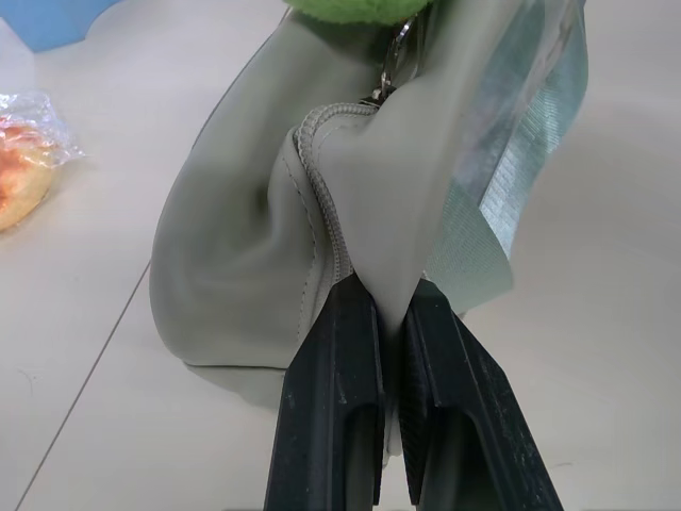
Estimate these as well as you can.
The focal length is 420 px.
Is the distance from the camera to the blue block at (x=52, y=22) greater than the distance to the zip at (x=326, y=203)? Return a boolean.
True

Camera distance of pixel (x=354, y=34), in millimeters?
Looks like 107 mm.

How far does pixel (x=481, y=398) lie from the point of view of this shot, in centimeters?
Estimated at 6.1 cm.

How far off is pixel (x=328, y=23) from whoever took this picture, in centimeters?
It's about 10.5 cm away.

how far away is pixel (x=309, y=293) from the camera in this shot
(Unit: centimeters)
Somewhere near 10.7 cm.

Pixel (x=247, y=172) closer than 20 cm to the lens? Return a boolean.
True

